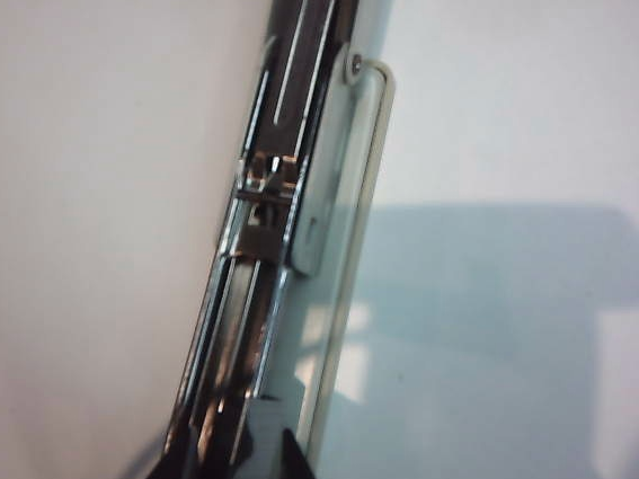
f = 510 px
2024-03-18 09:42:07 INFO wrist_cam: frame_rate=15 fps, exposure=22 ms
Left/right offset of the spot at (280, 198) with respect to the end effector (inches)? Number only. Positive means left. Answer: -0.3
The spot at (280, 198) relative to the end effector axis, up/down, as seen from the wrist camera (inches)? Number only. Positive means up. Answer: 1.3
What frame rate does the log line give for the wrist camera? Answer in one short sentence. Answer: The frame rate is 15 fps.
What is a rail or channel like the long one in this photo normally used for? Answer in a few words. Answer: Guiding a part along it
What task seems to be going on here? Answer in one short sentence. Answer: The exact task isn't clear, but the camera is looking closely at a long, shiny, rail-like object.
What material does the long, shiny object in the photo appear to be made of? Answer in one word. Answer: Metal
